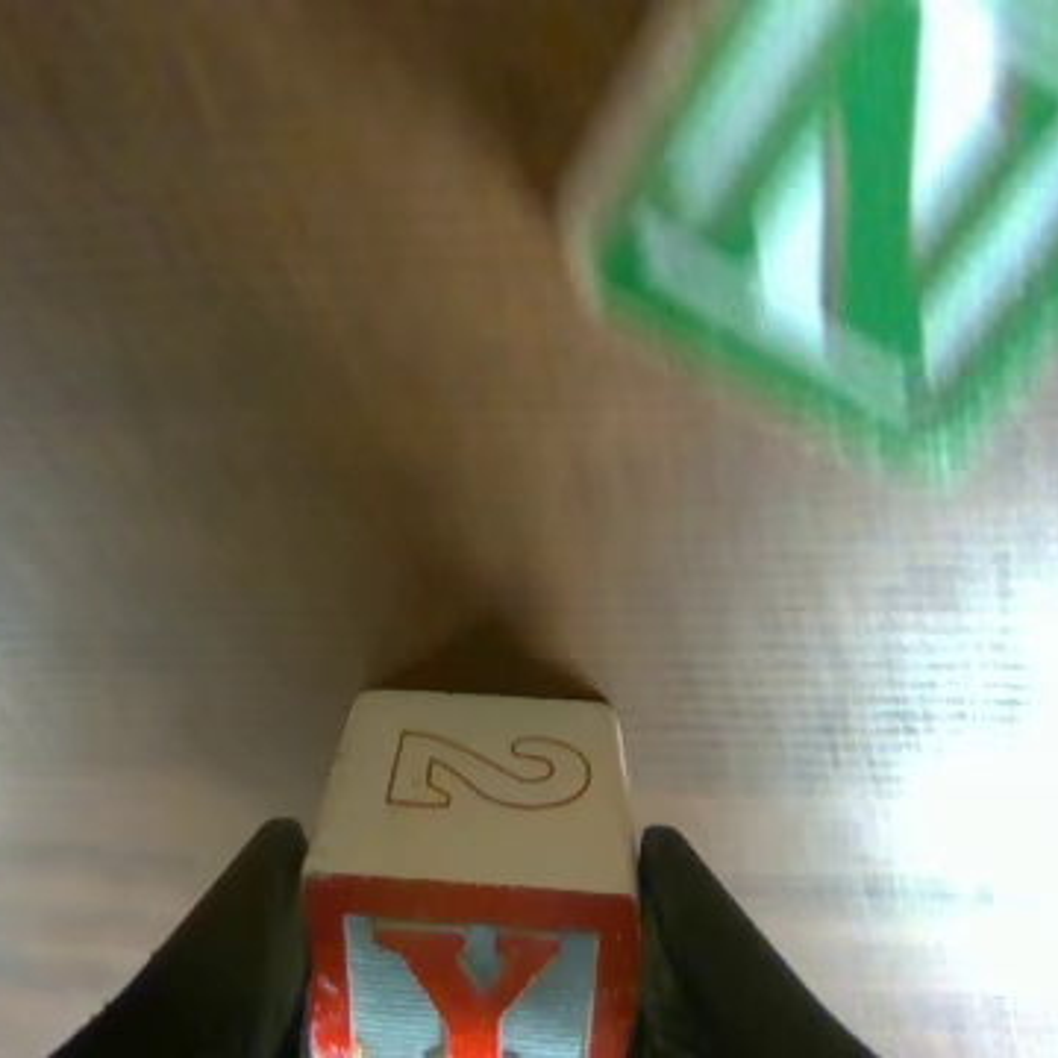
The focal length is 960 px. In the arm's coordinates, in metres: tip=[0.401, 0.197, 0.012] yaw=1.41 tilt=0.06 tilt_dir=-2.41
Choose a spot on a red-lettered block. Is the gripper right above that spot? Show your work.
Red-lettered block: pixel (471, 894)
Spot straight below the gripper: (465, 876)
Error right in the image ~ 0.001 m
Error up in the image ~ 0.010 m
Image right, in the arm's axes = (cos(yaw), sin(yaw)) = (cos(1.41), sin(1.41)) = (0.160, 0.987)
Image up, in the arm's axes = (-sin(yaw), cos(yaw)) = (-0.987, 0.160)
Move = error right * image right + error up * image up = 0.001 * (0.160, 0.987) + 0.010 * (-0.987, 0.160) = (-0.010, 0.003) m
Goal = tip + move = (0.401, 0.197) + (-0.010, 0.003) = (0.391, 0.200) m
Length of the move = sqrt((-0.010)**2 + 0.003**2) = 0.010 m
Lined up (within 0.02 m)? 0.010 < 0.02, so yes
